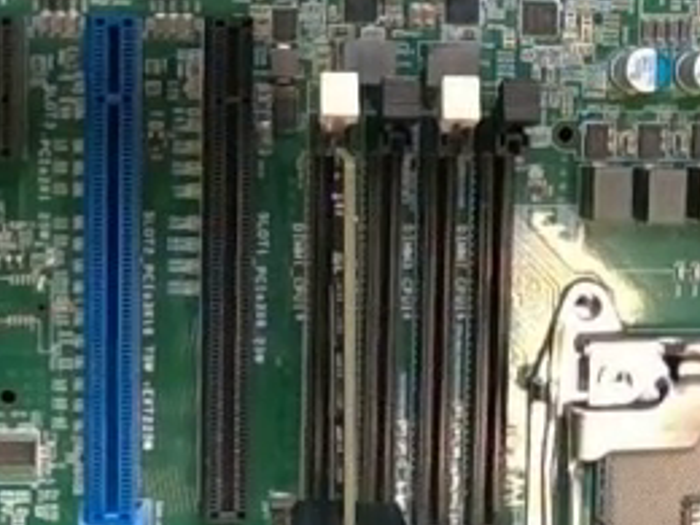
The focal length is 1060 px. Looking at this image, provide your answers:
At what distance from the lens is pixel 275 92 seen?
0.192 metres

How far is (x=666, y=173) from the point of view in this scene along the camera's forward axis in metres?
0.201

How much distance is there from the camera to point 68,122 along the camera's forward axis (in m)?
0.188

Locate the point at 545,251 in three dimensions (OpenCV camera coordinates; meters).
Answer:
(0.037, -0.002, 0.205)

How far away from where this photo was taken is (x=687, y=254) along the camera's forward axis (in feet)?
0.684

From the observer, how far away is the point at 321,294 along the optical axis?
7.82 inches

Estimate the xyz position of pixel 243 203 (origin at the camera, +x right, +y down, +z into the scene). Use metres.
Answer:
(-0.019, -0.011, 0.192)

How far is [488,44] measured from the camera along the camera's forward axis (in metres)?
0.197

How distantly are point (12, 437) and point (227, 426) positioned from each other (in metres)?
0.040

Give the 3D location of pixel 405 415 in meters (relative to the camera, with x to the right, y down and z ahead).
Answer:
(0.010, 0.028, 0.205)

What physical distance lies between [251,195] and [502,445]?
0.220ft

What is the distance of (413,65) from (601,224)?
4.7 cm

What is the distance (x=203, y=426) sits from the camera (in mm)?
199

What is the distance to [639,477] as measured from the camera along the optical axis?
0.212 metres

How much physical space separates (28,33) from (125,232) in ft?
0.131

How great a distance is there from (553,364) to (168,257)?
0.075 metres

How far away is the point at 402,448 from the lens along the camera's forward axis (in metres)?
0.205

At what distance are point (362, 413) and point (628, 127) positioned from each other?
2.89 inches
